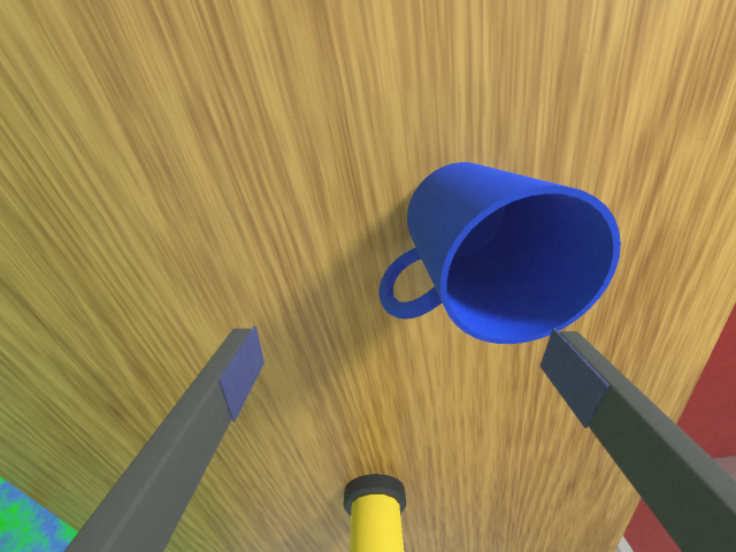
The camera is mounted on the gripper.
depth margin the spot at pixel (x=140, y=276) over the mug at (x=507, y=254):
42 mm
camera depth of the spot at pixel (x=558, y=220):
155 mm
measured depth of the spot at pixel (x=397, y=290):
256 mm
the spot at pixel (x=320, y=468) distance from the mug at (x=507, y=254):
373 mm
